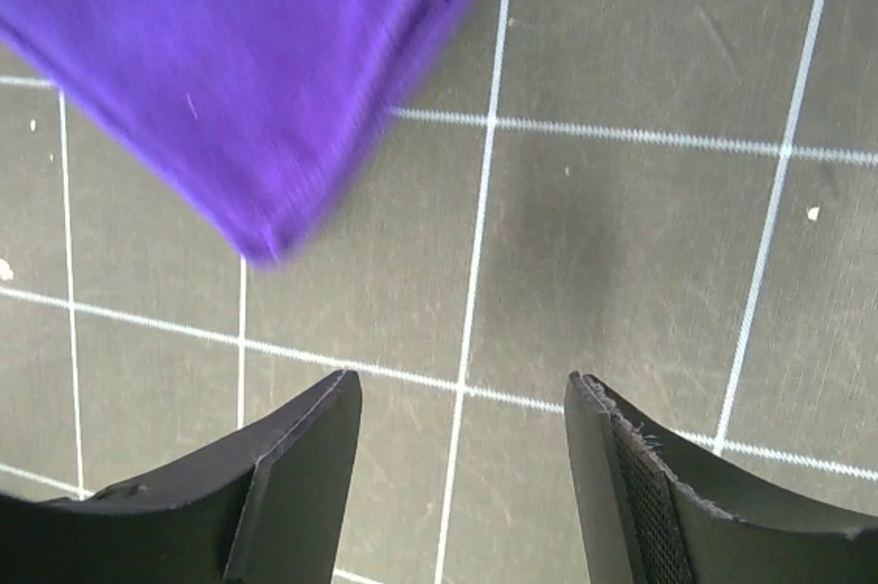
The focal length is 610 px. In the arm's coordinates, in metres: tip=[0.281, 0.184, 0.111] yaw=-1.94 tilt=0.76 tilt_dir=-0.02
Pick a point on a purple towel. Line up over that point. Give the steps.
Purple towel: at (249, 66)
Going straight down, the gripper lands at: (541, 320)
Offset right in the image ≈ -0.123 m
Offset up in the image ≈ 0.101 m
Image right, in the arm's axes = (cos(yaw), sin(yaw)) = (cos(-1.94), sin(-1.94)) = (-0.361, -0.933)
Image up, in the arm's axes = (-sin(yaw), cos(yaw)) = (0.933, -0.361)
Move = offset right * image right + offset up * image up = -0.123 * (-0.361, -0.933) + 0.101 * (0.933, -0.361) = (0.139, 0.078) m
Goal = tip + move = (0.281, 0.184) + (0.139, 0.078) = (0.420, 0.262) m
Length of the move = sqrt(0.139^2 + 0.078^2) = 0.159 m
Lined up before the move (within 0.02 m)? 0.159 >= 0.02, so no
